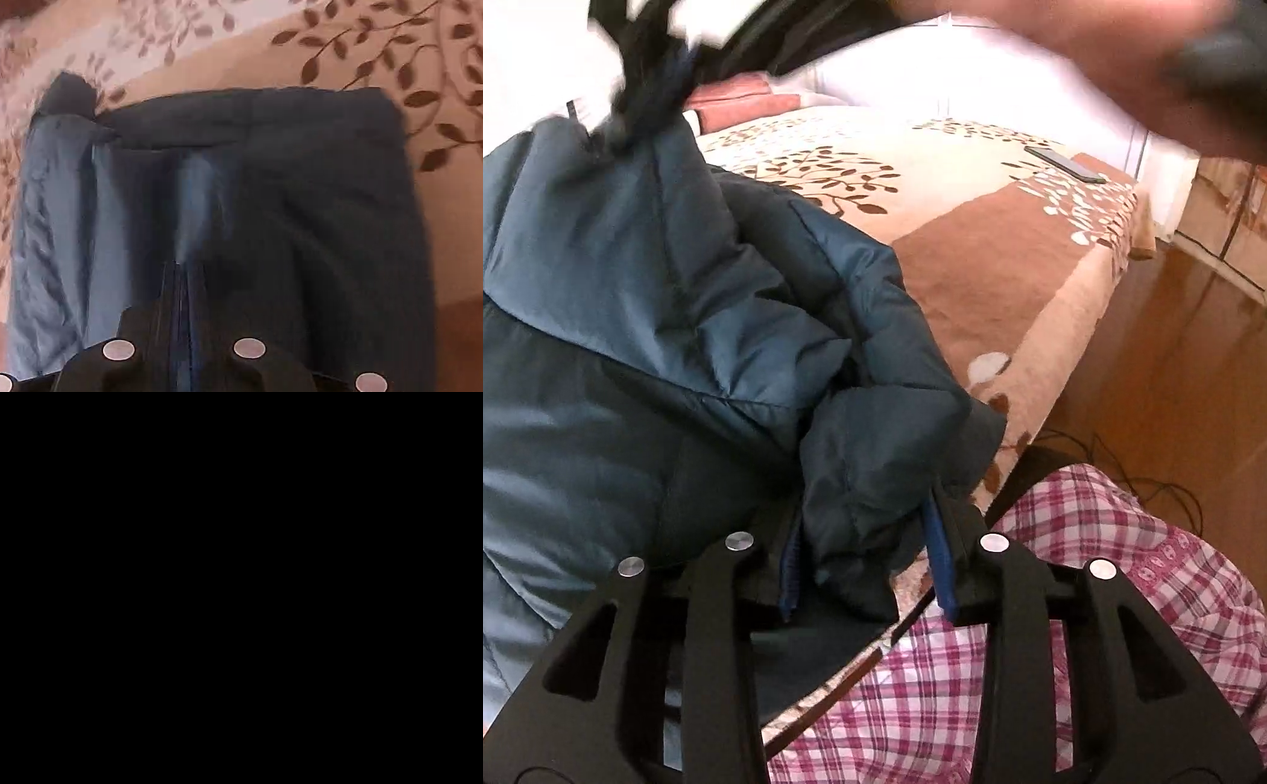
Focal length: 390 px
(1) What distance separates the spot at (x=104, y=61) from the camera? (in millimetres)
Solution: 552mm
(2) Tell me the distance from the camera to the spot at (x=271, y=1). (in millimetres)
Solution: 423mm
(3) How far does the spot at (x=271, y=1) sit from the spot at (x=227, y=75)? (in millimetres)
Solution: 117mm
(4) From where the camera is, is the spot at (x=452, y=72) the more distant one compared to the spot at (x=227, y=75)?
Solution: no
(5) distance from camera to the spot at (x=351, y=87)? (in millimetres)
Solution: 318mm
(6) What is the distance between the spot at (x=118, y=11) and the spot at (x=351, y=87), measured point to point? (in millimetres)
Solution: 505mm
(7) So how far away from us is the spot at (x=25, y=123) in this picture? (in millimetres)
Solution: 596mm
